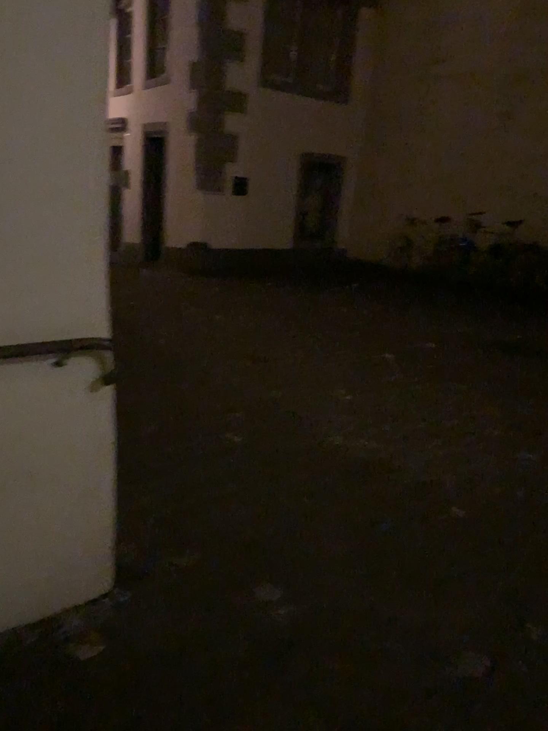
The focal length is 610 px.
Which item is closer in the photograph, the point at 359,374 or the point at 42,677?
the point at 42,677

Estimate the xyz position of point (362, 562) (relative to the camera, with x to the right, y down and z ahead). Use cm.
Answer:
(33, 75, 221)

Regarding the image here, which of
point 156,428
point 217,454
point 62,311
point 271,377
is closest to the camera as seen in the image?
point 62,311

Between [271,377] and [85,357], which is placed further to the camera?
[271,377]

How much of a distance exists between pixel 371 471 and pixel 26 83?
222 cm

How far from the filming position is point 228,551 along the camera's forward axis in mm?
2209

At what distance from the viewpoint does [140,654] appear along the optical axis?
173 cm

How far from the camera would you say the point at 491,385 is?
14.5ft

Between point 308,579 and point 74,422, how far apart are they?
3.17 feet

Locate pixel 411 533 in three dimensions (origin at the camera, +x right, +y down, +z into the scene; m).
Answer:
(0.55, 0.71, 2.42)

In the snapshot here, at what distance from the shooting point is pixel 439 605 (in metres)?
2.00

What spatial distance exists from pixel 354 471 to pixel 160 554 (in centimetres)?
113

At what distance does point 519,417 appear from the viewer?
3.85 m

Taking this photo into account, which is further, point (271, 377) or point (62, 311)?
point (271, 377)

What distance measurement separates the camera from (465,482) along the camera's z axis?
2924 mm

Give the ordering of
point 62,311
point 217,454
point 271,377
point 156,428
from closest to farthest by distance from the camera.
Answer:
point 62,311
point 217,454
point 156,428
point 271,377

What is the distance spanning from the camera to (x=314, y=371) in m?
4.48

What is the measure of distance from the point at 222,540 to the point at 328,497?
1.95 feet

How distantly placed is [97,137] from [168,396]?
2.30 metres

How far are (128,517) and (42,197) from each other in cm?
132

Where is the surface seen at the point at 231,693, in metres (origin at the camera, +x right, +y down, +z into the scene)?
(-0.11, 0.90, 1.62)

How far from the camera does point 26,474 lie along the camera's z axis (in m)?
1.73

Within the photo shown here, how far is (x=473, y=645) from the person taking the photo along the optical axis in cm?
184
